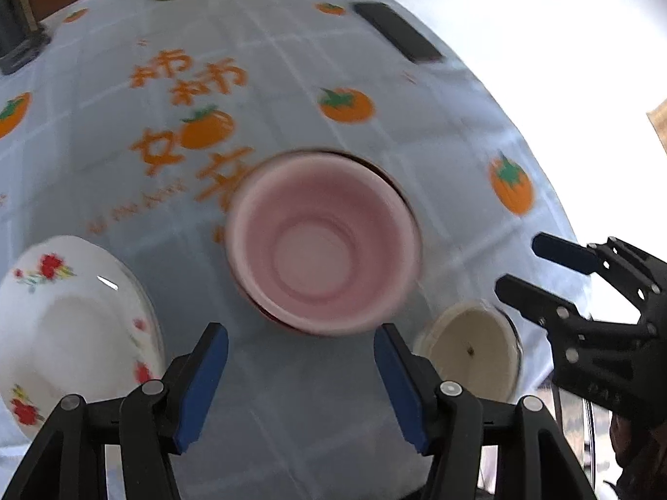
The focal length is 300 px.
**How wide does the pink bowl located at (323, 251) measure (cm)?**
Somewhere near 12.3 cm.

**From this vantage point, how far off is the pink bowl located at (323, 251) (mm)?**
230 mm or so.

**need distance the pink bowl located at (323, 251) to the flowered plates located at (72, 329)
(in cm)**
They're about 21.6 cm apart.

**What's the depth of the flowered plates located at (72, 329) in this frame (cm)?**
That's 18.4 cm.

